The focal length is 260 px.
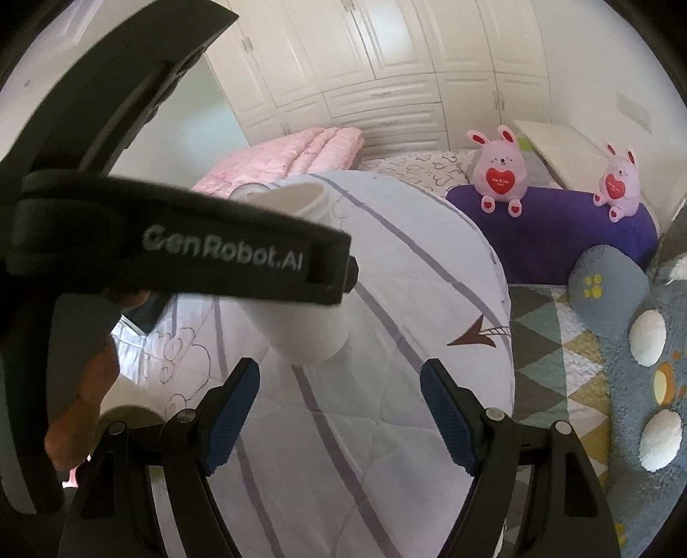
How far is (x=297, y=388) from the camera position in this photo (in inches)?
6.51

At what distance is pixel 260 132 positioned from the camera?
1.82 m

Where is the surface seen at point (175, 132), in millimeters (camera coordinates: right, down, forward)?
(-1713, -1692, 1992)

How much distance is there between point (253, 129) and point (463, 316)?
2.28 metres

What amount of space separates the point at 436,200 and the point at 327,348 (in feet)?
0.64

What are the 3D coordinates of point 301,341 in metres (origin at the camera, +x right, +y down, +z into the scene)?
(-0.021, 0.027, 0.147)

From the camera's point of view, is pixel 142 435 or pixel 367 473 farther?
pixel 367 473

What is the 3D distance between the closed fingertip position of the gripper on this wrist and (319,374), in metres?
0.04

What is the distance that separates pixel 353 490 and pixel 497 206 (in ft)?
1.62

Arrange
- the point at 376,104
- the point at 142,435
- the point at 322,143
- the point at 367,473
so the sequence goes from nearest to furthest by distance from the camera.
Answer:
the point at 142,435 → the point at 367,473 → the point at 322,143 → the point at 376,104

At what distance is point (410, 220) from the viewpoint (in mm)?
239

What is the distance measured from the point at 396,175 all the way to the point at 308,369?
1.23 metres

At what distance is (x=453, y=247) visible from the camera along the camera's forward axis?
20.4 centimetres

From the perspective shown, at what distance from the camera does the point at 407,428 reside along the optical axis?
0.13 meters

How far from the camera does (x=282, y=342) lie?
148 millimetres

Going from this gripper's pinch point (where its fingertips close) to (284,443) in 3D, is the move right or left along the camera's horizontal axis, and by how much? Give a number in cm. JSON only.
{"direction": "left", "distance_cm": 3.4}

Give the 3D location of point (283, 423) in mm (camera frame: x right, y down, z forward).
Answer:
(-35, 81, 151)

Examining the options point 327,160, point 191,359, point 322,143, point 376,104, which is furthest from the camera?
point 376,104

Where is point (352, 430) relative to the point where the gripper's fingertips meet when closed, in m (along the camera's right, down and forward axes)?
(0.006, 0.041, 0.007)

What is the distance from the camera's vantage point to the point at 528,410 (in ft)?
1.13

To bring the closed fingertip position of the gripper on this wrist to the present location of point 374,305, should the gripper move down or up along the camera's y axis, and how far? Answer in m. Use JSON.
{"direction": "up", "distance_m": 0.029}

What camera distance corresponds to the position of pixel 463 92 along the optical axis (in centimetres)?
117.1

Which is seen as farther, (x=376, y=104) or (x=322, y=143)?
(x=376, y=104)

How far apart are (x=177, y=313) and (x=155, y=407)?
0.390 feet

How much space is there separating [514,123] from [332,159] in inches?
40.37

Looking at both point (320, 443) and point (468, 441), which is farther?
point (320, 443)

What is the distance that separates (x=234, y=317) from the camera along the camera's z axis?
0.761 feet
